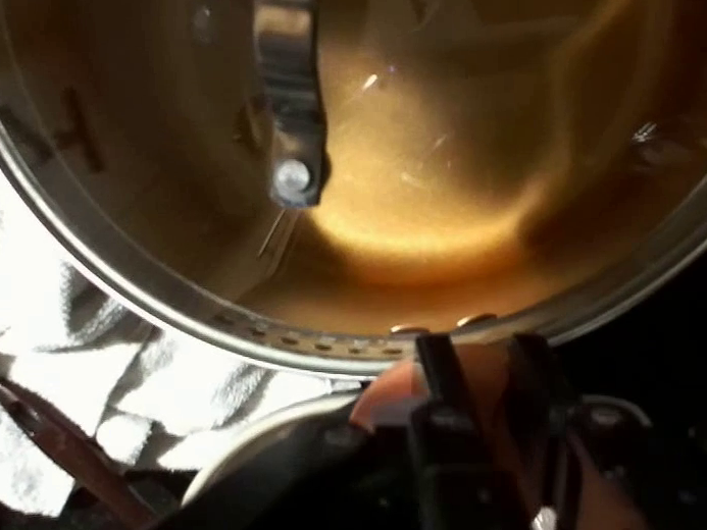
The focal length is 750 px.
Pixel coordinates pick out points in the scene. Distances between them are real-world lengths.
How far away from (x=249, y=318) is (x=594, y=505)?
0.496 feet

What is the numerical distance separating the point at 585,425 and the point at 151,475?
0.26 m

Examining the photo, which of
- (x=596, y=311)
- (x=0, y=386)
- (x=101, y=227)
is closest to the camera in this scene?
(x=596, y=311)

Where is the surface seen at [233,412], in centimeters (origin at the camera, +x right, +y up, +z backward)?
(-5.1, -6.3, -31.3)

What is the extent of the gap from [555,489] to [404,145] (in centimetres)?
18.6

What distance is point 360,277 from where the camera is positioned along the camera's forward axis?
0.29 metres

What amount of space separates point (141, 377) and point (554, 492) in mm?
207

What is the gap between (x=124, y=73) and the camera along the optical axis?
0.27 meters

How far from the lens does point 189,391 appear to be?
30.7cm

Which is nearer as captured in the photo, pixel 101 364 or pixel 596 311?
pixel 596 311

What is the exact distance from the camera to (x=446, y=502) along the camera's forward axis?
0.10 metres

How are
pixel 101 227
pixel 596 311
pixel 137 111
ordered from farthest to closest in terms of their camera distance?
pixel 137 111, pixel 101 227, pixel 596 311

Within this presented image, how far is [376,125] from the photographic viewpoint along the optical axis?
302 millimetres

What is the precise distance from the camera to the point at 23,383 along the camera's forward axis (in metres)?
0.31

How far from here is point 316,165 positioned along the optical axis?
0.611 feet

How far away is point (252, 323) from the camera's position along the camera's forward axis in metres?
0.25

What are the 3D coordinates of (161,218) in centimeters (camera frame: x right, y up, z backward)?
(-6.9, 1.7, -26.9)

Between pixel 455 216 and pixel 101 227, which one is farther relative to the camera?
pixel 455 216

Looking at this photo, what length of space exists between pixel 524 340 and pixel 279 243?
14.9 centimetres

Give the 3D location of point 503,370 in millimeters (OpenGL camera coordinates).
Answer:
(32, -23, -161)

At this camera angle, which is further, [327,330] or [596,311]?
[327,330]

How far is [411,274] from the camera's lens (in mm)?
289

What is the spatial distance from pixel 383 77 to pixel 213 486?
22.2 cm
